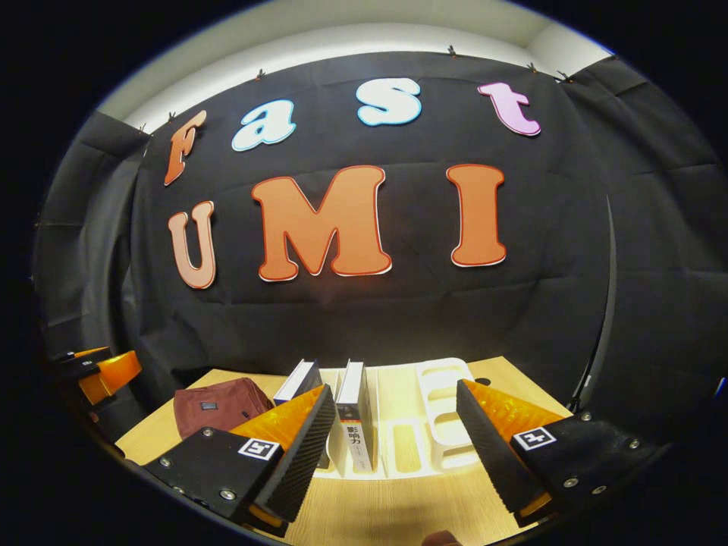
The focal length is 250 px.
How far does the camera sit from pixel 301,274, in inches? Use a full sentence.
Pixel 301,274 lies at roughly 24.4 inches from the camera.
Quick sanity check: pixel 532,226 more than 40 inches out from the camera?
nope
how far is it pixel 444,127 to pixel 304,199
I need it in inches. Use a full sentence.
As the crow flies, pixel 444,127 to pixel 304,199 is 17.1 inches.
distance pixel 338,297 and pixel 301,274
I need it in inches. Use a full sentence.
Measured in 3D, the distance from pixel 338,297 to pixel 301,274 is 4.7 inches.
For this image, determine the depth of pixel 304,199. I need it in inches. Use a full sentence.
From where the picture was taken, pixel 304,199 is about 22.4 inches away.
